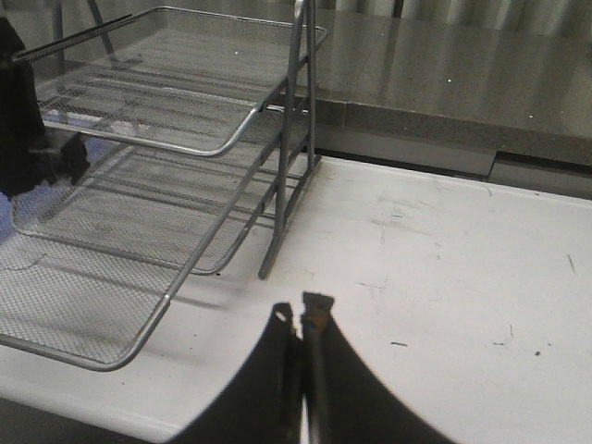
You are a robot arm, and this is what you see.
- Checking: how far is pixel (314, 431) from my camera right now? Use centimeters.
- 7.0 centimeters
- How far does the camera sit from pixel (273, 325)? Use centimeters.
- 9.9 centimeters
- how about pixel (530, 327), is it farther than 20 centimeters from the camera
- yes
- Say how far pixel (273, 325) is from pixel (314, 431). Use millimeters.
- 31 millimeters
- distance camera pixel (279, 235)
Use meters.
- 0.521 meters
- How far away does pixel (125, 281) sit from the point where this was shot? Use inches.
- 18.6 inches
